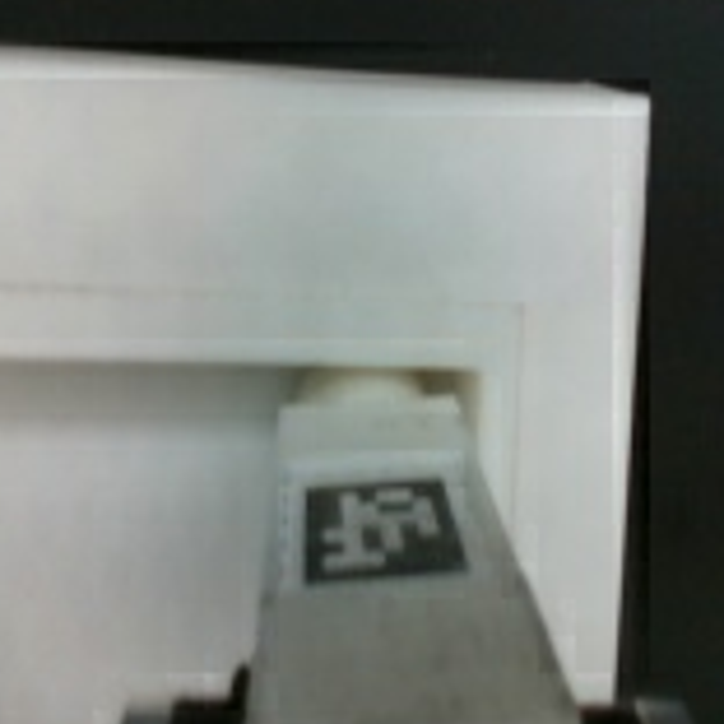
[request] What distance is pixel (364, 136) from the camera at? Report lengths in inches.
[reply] 4.8 in
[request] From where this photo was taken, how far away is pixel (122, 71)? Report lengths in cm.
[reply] 11.9 cm
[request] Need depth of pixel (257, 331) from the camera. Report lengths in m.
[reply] 0.126 m
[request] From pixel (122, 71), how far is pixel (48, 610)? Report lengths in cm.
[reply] 7.5 cm
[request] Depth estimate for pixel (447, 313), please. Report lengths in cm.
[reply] 12.8 cm
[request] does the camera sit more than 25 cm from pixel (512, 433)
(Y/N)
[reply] N
